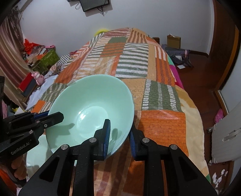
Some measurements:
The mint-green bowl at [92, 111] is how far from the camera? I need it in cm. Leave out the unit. 17.2
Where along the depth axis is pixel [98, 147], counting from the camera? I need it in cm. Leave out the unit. 7.0
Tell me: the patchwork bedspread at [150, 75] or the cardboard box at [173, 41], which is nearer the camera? patchwork bedspread
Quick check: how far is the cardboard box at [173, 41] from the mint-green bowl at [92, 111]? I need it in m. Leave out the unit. 1.405
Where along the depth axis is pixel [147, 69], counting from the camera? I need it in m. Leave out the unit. 0.341
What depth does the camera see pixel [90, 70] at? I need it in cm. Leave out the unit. 40.0
